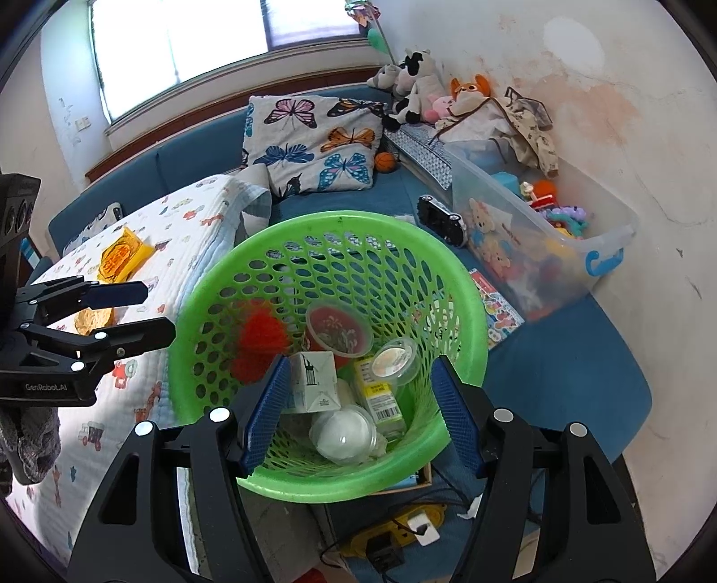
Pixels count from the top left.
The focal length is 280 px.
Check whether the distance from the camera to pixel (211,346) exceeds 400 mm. No.
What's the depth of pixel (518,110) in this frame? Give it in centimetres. Approximately 54.3 cm.
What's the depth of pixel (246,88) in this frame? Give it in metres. Approximately 1.360 m.
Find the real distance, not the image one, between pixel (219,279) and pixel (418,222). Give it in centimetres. Approximately 64.2 cm.
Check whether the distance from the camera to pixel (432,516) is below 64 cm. Yes.
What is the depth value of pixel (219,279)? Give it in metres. Approximately 0.261 m.
